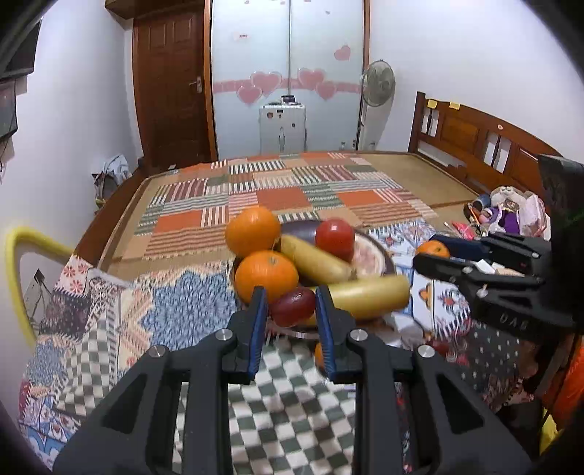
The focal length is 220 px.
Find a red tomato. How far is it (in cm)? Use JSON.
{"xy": [335, 236], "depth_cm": 25.1}
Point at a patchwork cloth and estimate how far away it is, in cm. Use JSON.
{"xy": [185, 218], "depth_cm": 72.1}
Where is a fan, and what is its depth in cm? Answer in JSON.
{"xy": [378, 81], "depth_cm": 135.2}
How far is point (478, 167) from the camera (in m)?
0.958
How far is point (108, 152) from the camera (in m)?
1.413
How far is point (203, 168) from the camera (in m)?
1.111
